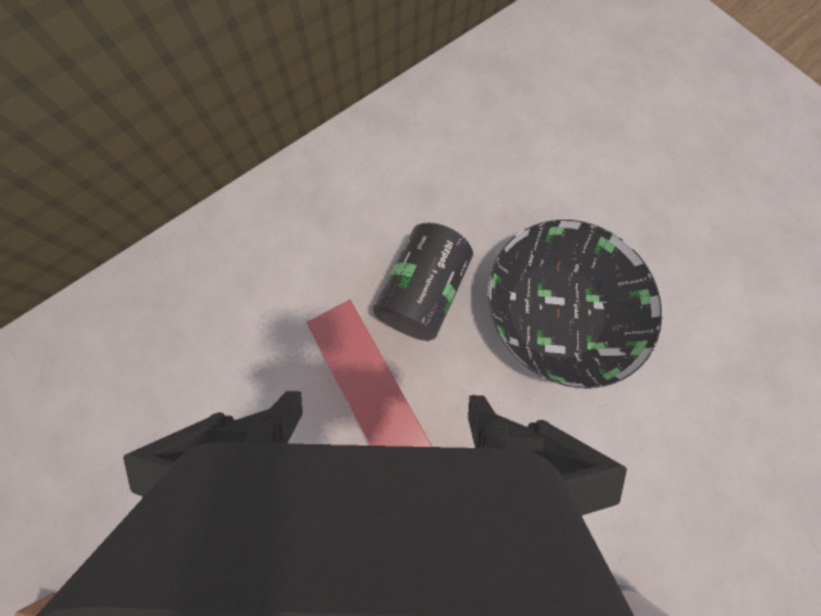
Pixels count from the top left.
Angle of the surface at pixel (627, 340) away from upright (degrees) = 39
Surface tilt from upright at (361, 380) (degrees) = 90
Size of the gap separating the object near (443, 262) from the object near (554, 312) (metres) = 0.025
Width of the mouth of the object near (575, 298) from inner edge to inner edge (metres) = 0.183
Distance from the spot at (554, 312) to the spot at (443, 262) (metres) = 0.158
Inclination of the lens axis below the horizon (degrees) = 75
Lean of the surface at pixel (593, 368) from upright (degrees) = 39
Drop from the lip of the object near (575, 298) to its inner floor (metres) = 0.047
